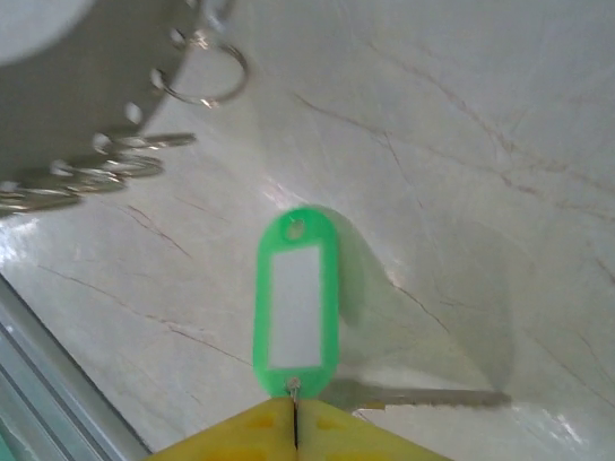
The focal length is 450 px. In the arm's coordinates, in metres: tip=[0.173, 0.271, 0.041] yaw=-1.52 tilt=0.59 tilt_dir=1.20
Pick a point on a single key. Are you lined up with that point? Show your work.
Single key: at (296, 303)
Where the gripper would land: (358, 362)
Error right in the image ≈ -0.011 m
Error up in the image ≈ 0.020 m
Image right, in the arm's axes = (cos(yaw), sin(yaw)) = (cos(-1.52), sin(-1.52)) = (0.051, -0.999)
Image up, in the arm's axes = (-sin(yaw), cos(yaw)) = (0.999, 0.051)
Move = error right × image right + error up × image up = -0.011 × (0.051, -0.999) + 0.020 × (0.999, 0.051) = (0.019, 0.012) m
New position = tip + move = (0.173, 0.271) + (0.019, 0.012) = (0.192, 0.283) m
Length of the move = √(0.019² + 0.012²) = 0.022 m
Lined up (within 0.02 m)? 0.022 ≥ 0.02, so no
